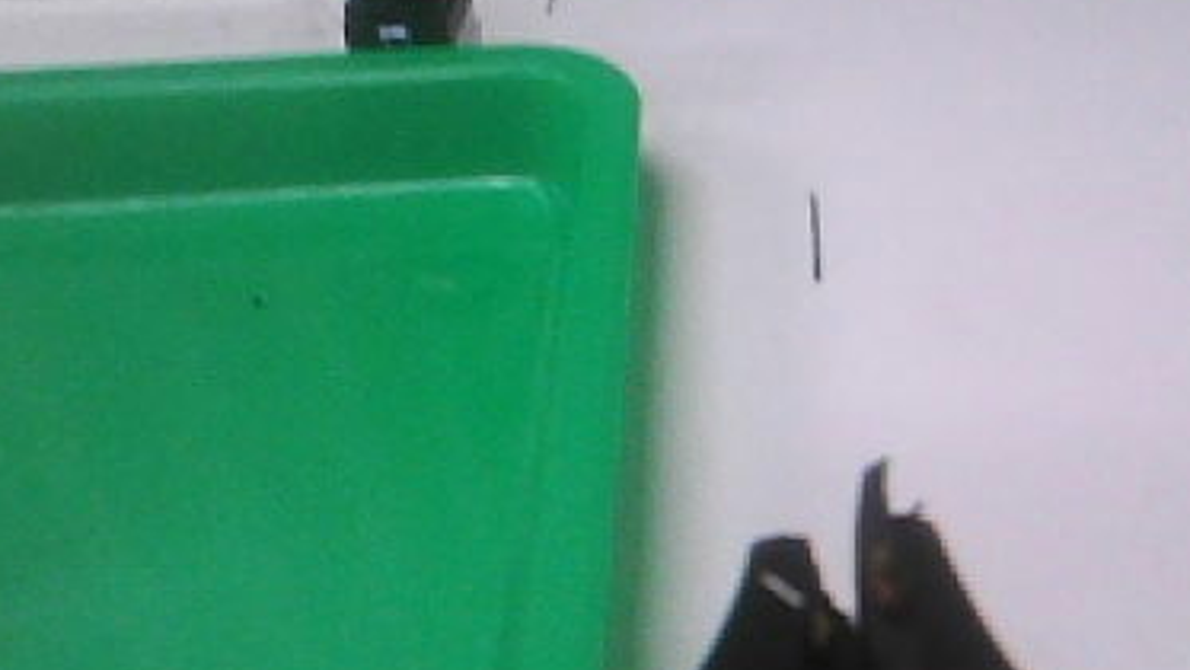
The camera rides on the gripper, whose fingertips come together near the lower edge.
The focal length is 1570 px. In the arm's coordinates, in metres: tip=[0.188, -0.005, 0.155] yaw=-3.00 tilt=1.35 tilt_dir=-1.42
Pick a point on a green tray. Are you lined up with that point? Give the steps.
Green tray: pixel (164, 454)
Spot straight below the gripper: below the picture
Error right in the picture ≈ -0.151 m
Error up in the picture ≈ 0.173 m
Picture right, in the arm's axes = (cos(yaw), sin(yaw)) = (cos(-3.00), sin(-3.00)) = (-0.990, -0.141)
Picture up, in the arm's axes = (-sin(yaw), cos(yaw)) = (0.141, -0.990)
Move = error right * picture right + error up * picture up = -0.151 * (-0.990, -0.141) + 0.173 * (0.141, -0.990) = (0.174, -0.150) m
Target = tip + move = (0.188, -0.005) + (0.174, -0.150) = (0.362, -0.155) m
Length of the move = sqrt(0.174^2 + (-0.150)^2) = 0.230 m
Lined up (within 0.02 m)? 0.230 >= 0.02, so no
